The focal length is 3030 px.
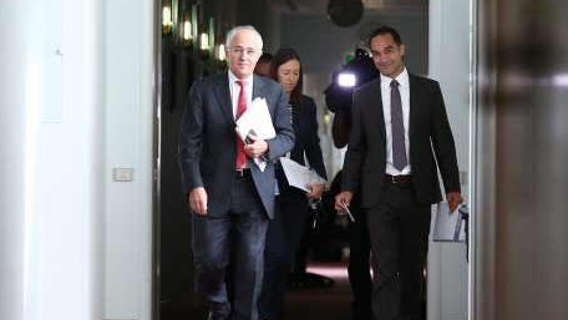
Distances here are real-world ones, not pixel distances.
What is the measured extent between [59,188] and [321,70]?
29.5 metres

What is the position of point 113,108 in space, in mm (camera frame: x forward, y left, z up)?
(17214, 966, 290)

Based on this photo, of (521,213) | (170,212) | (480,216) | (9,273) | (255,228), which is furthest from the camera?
(170,212)

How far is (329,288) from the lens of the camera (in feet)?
101

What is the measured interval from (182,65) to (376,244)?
33.0 feet

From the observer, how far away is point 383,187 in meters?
15.5

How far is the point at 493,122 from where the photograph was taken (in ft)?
26.8

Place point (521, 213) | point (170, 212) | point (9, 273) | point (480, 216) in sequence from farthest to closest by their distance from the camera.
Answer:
1. point (170, 212)
2. point (9, 273)
3. point (480, 216)
4. point (521, 213)

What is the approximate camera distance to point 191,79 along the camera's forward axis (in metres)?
26.2

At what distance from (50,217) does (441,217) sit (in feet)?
8.35

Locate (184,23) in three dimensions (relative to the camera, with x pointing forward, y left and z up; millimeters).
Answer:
(25203, 824, 1140)

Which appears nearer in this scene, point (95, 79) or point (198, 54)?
point (95, 79)

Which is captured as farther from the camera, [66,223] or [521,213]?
[66,223]

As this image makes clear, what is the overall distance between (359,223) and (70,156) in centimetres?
273

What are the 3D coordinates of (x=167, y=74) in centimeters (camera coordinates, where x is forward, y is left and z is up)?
(2359, 91, 67)

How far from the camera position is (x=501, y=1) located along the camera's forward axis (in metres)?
7.70

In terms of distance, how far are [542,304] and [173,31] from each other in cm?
1854

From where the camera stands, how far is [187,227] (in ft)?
86.3

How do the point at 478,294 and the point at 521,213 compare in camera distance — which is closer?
the point at 521,213

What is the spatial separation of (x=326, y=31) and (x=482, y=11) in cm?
3636

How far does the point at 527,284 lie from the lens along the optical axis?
20.0ft

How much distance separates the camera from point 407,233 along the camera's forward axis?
15.6 metres

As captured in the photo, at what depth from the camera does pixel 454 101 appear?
663 inches
